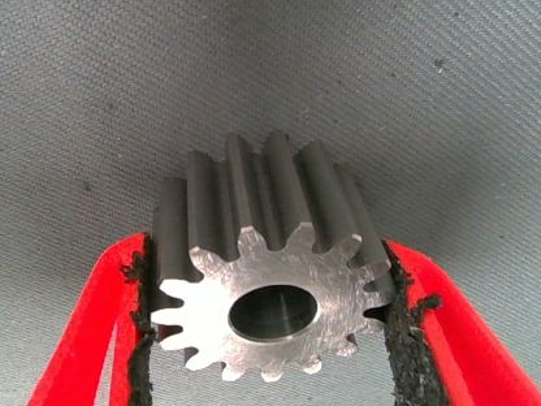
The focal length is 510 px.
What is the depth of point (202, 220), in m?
0.08
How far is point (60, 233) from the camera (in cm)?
10.4
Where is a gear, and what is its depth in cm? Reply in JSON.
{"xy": [273, 262], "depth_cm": 7.7}
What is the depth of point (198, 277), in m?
0.08
